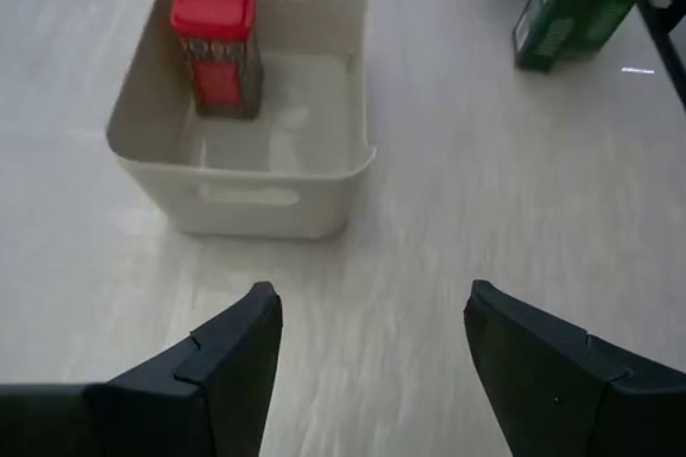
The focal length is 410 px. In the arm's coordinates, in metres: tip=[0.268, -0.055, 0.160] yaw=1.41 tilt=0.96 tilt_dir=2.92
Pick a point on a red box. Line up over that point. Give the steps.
Red box: at (215, 53)
Spot straight below the gripper: (328, 416)
Error right in the picture ~ -0.082 m
Error up in the picture ~ 0.198 m
Picture right, in the arm's axes = (cos(yaw), sin(yaw)) = (cos(1.41), sin(1.41)) = (0.160, 0.987)
Picture up, in the arm's axes = (-sin(yaw), cos(yaw)) = (-0.987, 0.160)
Move = error right * picture right + error up * picture up = -0.082 * (0.160, 0.987) + 0.198 * (-0.987, 0.160) = (-0.209, -0.049) m
New position = tip + move = (0.268, -0.055) + (-0.209, -0.049) = (0.059, -0.104) m
Length of the move = sqrt((-0.209)**2 + (-0.049)**2) = 0.215 m
Already lined up (within 0.02 m)? 0.215 >= 0.02, so no
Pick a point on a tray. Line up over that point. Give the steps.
Tray: at (240, 210)
Spot straight below the gripper: (328, 416)
Error right in the picture ~ -0.055 m
Error up in the picture ~ 0.096 m
Picture right, in the arm's axes = (cos(yaw), sin(yaw)) = (cos(1.41), sin(1.41)) = (0.160, 0.987)
Picture up, in the arm's axes = (-sin(yaw), cos(yaw)) = (-0.987, 0.160)
Move = error right * picture right + error up * picture up = -0.055 * (0.160, 0.987) + 0.096 * (-0.987, 0.160) = (-0.104, -0.039) m
New position = tip + move = (0.268, -0.055) + (-0.104, -0.039) = (0.164, -0.094) m
Length of the move = sqrt((-0.104)**2 + (-0.039)**2) = 0.111 m
Already lined up (within 0.02 m)? 0.111 >= 0.02, so no
